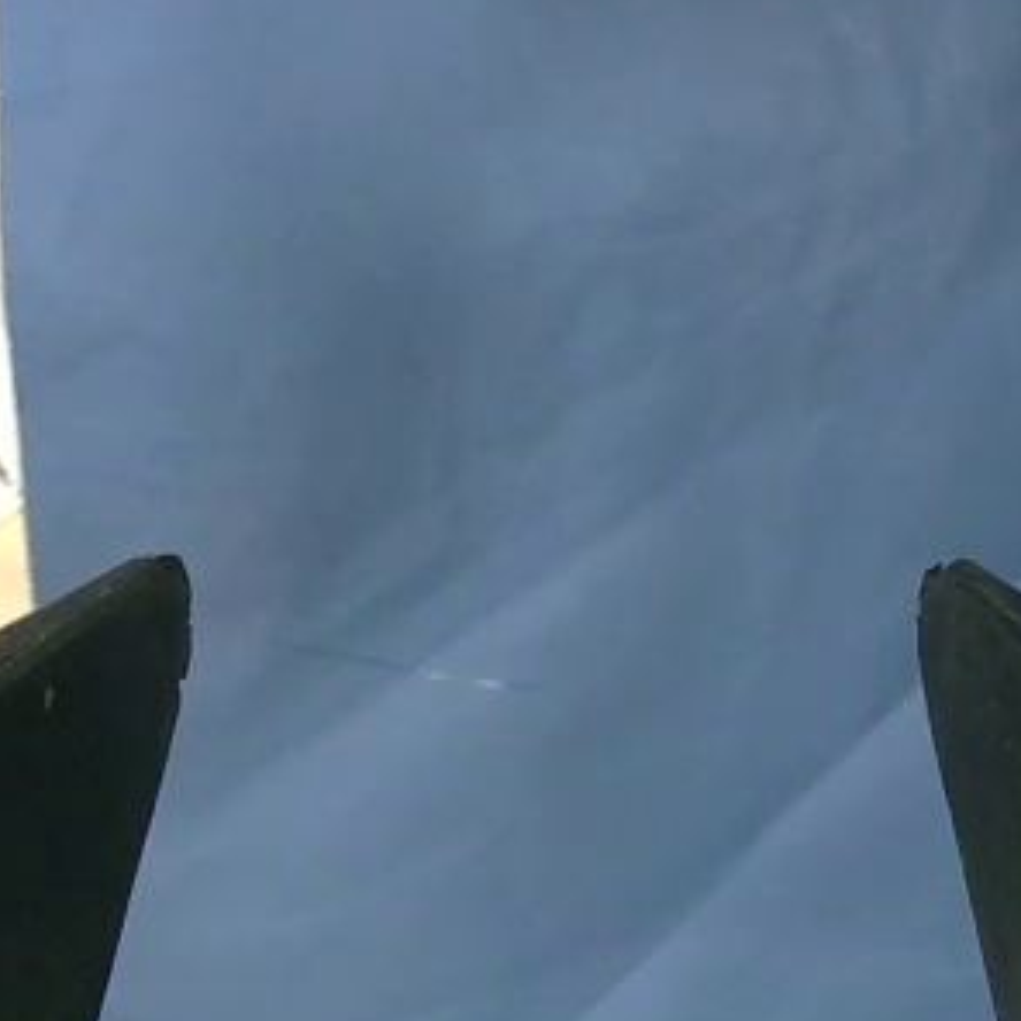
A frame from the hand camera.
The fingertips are 10 cm off the table.
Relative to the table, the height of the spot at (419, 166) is 0 cm.
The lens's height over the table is 23 cm.
